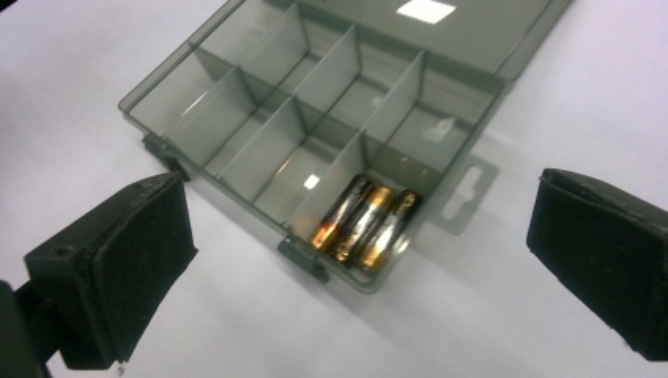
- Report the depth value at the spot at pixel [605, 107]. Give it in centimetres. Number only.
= 20.7
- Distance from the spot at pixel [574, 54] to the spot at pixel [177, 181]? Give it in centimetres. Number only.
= 26.1
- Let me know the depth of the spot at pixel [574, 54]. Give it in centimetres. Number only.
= 22.7
